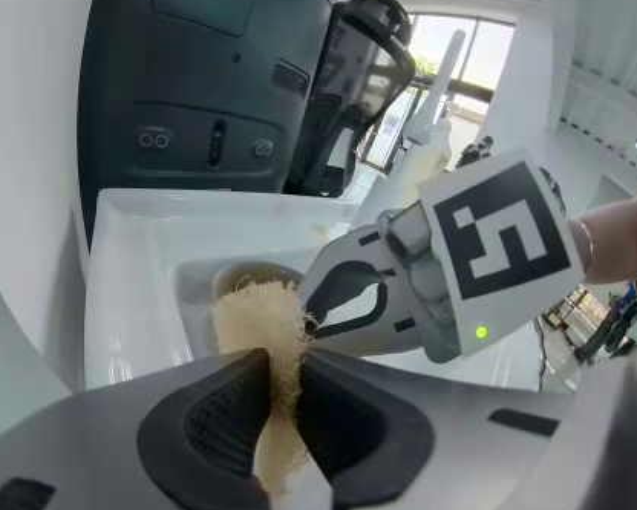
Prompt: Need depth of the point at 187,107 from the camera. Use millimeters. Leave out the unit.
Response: 286

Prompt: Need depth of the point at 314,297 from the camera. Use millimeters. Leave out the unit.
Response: 181

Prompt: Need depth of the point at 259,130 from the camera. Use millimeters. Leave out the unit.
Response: 422

